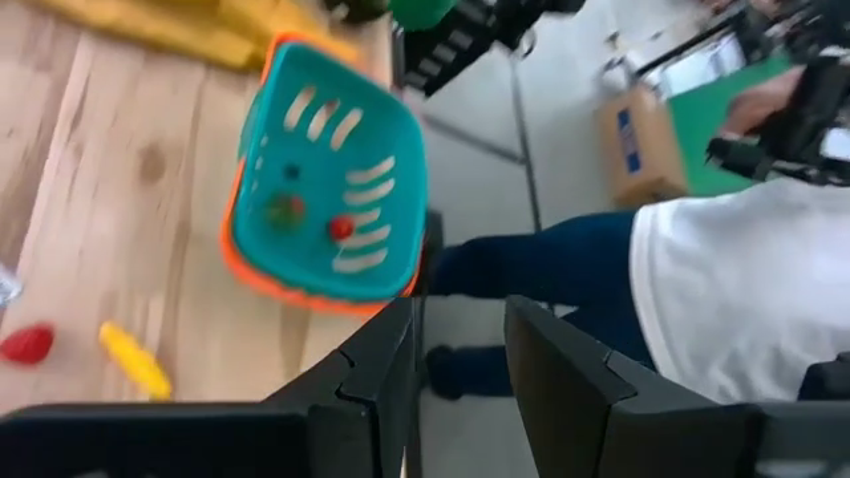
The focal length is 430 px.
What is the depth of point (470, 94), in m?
2.236
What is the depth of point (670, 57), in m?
4.045
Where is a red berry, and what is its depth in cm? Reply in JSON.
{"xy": [24, 347], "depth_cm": 26.5}
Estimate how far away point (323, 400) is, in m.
0.057
